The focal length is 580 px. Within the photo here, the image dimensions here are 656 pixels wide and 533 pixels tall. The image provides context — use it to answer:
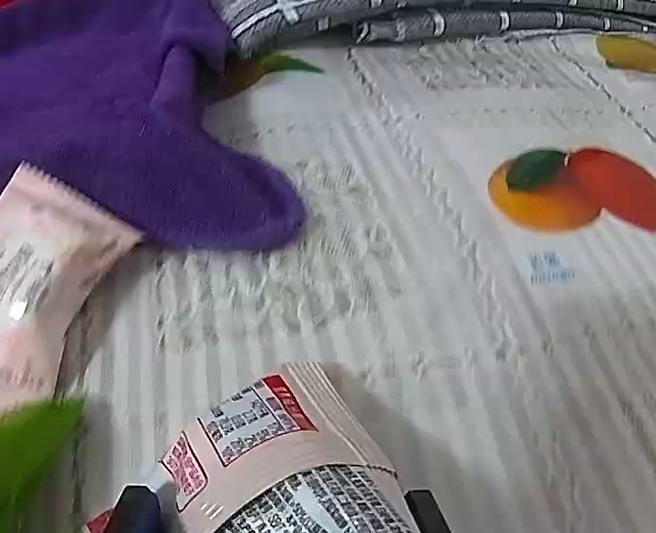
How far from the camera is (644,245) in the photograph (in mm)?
185

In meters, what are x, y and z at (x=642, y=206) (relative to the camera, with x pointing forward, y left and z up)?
(0.200, -0.120, 0.027)

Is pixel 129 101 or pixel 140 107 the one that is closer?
pixel 140 107

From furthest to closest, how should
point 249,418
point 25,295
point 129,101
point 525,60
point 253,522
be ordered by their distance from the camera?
point 525,60 > point 129,101 > point 25,295 > point 249,418 > point 253,522

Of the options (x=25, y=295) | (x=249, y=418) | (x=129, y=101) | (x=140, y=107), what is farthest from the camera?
(x=129, y=101)

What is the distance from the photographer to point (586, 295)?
0.555 feet

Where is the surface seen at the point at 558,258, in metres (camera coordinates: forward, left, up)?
(0.180, -0.075, 0.004)

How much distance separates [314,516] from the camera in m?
0.086

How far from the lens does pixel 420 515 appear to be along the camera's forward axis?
0.308ft

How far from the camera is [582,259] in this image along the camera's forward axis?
0.592 feet

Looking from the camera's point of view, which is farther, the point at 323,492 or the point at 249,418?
the point at 249,418

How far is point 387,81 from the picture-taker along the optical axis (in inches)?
10.39

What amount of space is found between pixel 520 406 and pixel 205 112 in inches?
7.08

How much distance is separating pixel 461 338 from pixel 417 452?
38mm

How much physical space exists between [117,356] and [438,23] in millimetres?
233

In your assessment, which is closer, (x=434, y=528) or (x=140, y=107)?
(x=434, y=528)

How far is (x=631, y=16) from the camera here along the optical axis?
32.4 cm

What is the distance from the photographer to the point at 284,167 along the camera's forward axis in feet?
0.710

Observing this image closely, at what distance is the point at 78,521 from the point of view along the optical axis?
124mm

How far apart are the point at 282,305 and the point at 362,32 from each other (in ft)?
0.588

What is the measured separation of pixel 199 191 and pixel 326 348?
6.5 centimetres

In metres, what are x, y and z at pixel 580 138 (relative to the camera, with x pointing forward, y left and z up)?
(0.231, -0.108, 0.058)
